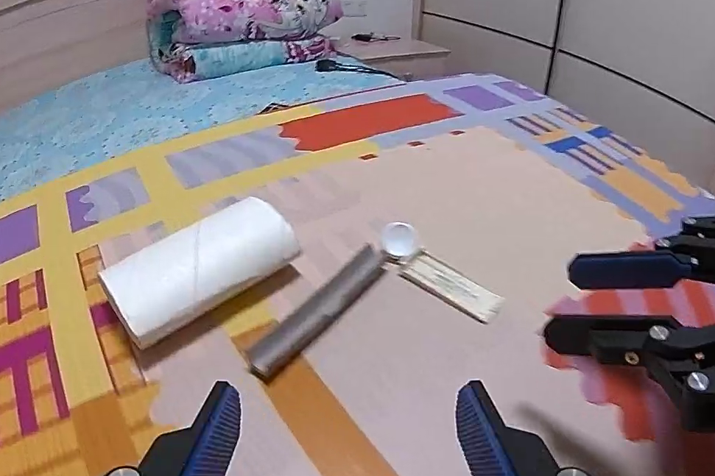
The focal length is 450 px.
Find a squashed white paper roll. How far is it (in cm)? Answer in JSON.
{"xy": [199, 271], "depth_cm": 20.7}
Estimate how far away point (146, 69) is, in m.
1.469
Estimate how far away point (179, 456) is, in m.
0.084
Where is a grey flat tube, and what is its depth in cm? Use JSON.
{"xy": [315, 312], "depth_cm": 21.5}
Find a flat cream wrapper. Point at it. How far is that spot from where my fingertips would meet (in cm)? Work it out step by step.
Where the fingertips would meet: at (349, 396), depth ~ 13.1 cm
Flat cream wrapper: at (451, 281), depth ~ 24.9 cm
Ahead = object depth - fingertip depth = 24.9 - 13.1 = 11.8 cm
Right of the fingertips ~ 5.7 cm
Down from the fingertips ~ -3.4 cm
Total distance = sqrt(ahead**2 + right**2 + down**2) = sqrt(11.8**2 + 5.7**2 + (-3.4)**2) = 13.5 cm
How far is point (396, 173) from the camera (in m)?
0.331
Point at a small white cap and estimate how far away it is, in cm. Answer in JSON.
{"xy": [401, 240], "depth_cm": 25.8}
